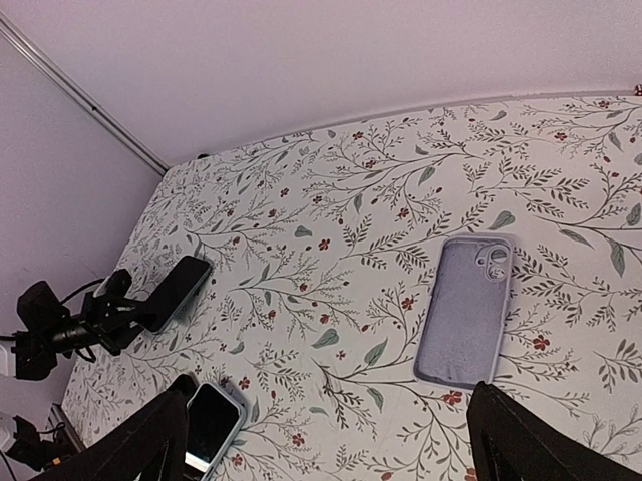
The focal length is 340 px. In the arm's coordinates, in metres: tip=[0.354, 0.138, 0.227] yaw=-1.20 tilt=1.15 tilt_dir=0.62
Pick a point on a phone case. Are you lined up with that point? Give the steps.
Phone case: pixel (457, 350)
Going straight down, the gripper lands at: (451, 433)
Offset right in the image ≈ 0.017 m
Offset up in the image ≈ 0.073 m
Image right, in the arm's axes = (cos(yaw), sin(yaw)) = (cos(-1.20), sin(-1.20)) = (0.362, -0.932)
Image up, in the arm's axes = (-sin(yaw), cos(yaw)) = (0.932, 0.362)
Move = offset right × image right + offset up × image up = 0.017 × (0.362, -0.932) + 0.073 × (0.932, 0.362) = (0.074, 0.011) m
New position = tip + move = (0.354, 0.138) + (0.074, 0.011) = (0.428, 0.149) m
Length of the move = √(0.074² + 0.011²) = 0.075 m
Lined up (within 0.02 m)? 0.075 ≥ 0.02, so no
